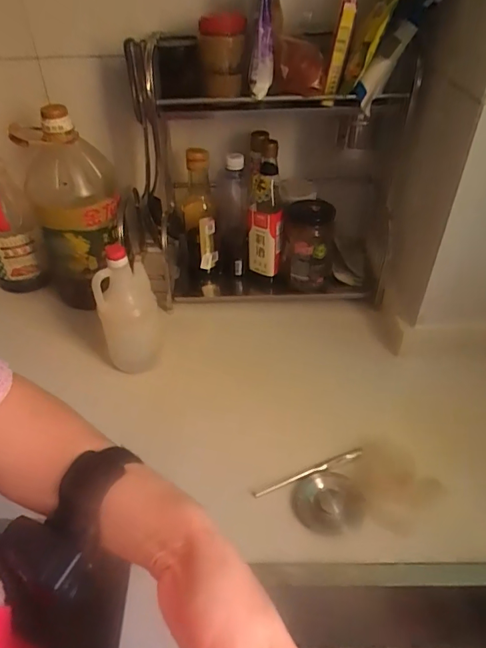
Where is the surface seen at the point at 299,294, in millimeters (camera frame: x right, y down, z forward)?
(106, -56, 886)

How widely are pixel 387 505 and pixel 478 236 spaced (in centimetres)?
41.2

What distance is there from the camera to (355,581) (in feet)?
1.766

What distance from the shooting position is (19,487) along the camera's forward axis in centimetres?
33.2

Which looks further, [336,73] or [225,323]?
[225,323]

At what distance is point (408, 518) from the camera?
570 millimetres

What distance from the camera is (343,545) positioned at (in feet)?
1.851

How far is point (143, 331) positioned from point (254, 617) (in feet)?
1.689

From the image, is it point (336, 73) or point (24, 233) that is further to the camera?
point (24, 233)

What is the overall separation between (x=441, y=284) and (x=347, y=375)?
21.7 cm

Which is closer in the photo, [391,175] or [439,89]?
[439,89]

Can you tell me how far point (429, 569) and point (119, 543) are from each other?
1.329 feet

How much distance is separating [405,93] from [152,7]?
423mm

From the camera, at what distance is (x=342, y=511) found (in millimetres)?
583

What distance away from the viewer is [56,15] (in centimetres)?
73.4

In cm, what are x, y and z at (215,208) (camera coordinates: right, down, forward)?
(-5.2, -21.4, 86.5)

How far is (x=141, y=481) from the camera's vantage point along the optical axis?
313mm

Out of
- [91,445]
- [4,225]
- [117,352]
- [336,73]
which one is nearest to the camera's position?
[91,445]

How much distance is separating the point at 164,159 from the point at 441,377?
61.8cm

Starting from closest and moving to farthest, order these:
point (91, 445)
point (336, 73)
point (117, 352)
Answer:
point (91, 445) < point (336, 73) < point (117, 352)

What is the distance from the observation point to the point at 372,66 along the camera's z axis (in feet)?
2.147

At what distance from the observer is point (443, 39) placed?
0.626 m

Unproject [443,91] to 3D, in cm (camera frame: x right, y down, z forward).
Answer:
(28.8, -33.4, 68.5)
